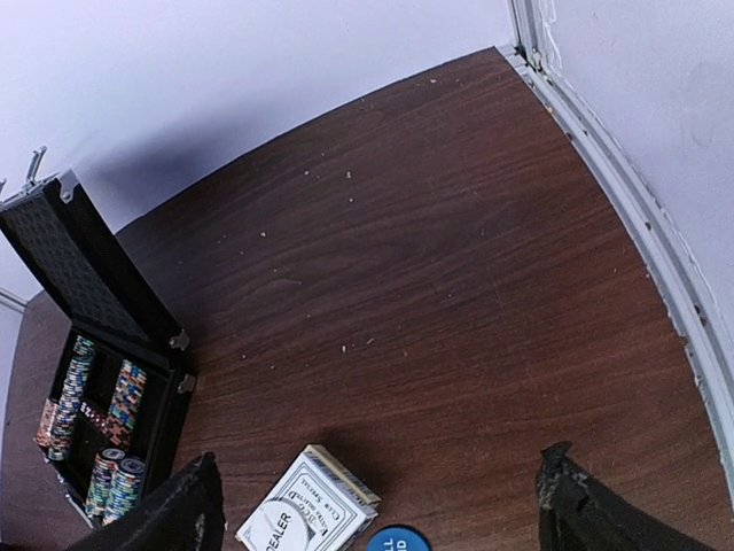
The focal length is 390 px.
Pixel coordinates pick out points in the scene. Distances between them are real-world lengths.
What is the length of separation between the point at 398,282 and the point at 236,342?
16.9 centimetres

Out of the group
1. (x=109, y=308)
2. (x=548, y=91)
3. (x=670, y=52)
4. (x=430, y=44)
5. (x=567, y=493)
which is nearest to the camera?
(x=567, y=493)

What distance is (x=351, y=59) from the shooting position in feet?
1.38

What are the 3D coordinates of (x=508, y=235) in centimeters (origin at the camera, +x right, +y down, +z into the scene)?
(11.0, -3.0, 30.1)

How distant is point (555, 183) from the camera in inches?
11.98

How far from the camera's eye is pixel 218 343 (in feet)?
1.21

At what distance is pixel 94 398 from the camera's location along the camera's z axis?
412 mm

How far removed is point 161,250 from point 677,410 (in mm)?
593

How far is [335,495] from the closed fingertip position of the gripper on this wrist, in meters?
0.16

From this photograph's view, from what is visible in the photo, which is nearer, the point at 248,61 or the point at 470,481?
the point at 470,481

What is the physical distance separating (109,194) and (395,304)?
50.9 centimetres

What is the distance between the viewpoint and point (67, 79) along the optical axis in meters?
0.34

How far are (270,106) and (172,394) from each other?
14.15 inches

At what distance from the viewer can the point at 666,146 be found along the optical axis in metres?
0.26

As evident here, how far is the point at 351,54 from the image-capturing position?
414mm

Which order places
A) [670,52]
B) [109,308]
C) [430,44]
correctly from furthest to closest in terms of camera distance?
[430,44] → [109,308] → [670,52]

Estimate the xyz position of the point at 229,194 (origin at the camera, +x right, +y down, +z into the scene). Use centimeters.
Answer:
(-18.5, -10.1, 47.4)

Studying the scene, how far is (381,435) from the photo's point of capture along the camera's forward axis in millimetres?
270

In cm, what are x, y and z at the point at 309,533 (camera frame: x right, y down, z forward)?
(-4.2, 17.1, 21.4)

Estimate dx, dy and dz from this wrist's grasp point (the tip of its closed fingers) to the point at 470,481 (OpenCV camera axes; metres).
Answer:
(0.064, 0.086, 0.139)

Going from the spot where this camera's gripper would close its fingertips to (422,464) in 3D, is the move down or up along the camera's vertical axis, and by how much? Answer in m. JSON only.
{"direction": "down", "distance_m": 0.079}

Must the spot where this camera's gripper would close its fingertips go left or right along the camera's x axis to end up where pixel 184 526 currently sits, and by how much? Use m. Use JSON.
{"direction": "left", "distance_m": 0.045}

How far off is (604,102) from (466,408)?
34.0cm

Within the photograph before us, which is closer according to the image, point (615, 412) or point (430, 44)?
point (615, 412)

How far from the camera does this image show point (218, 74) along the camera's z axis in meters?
0.41

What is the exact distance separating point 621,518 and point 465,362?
0.22 meters

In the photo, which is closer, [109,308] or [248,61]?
[109,308]
